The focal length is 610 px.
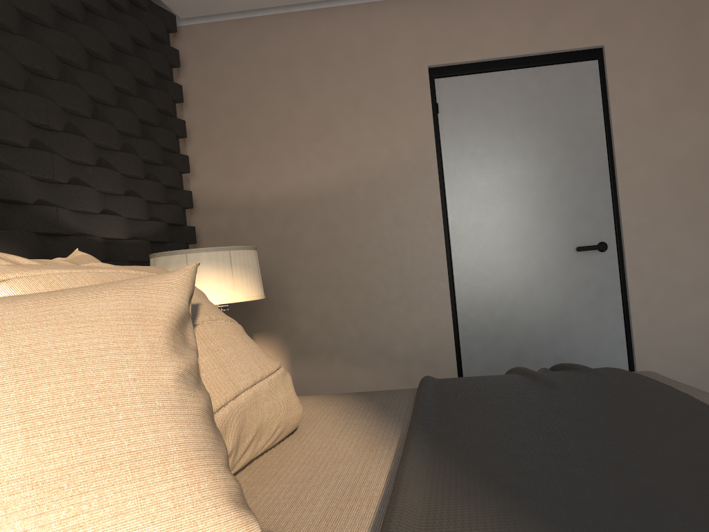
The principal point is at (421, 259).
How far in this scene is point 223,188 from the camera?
3.58 m

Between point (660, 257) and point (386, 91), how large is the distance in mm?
1811

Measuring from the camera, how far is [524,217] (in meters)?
3.51

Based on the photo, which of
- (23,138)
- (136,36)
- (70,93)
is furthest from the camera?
(136,36)

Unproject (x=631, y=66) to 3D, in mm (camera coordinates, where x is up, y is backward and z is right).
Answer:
(1086, -3414, 1176)

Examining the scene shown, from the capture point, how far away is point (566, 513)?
29.3 inches

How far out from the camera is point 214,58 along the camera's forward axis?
3.58 m

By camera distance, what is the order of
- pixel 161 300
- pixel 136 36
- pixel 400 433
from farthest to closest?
pixel 136 36, pixel 400 433, pixel 161 300

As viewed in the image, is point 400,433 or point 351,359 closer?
point 400,433

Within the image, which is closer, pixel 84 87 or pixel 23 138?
pixel 23 138

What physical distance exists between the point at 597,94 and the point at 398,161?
120cm

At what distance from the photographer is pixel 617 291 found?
3.47m

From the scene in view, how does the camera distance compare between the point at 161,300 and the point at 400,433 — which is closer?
the point at 161,300

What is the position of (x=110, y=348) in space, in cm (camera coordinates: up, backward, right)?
(-10, -70, -36)

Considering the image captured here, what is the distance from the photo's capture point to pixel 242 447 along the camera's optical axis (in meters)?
1.03

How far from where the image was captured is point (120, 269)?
3.55 feet

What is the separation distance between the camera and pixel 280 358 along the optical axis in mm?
3550

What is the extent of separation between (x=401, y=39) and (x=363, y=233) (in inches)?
44.6

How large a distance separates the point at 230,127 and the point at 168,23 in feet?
2.08

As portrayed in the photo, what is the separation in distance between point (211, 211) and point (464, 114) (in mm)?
1589

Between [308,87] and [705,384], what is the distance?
2.81 meters

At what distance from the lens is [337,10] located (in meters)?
3.54

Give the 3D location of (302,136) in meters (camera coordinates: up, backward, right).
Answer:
(0.72, -3.55, -0.69)
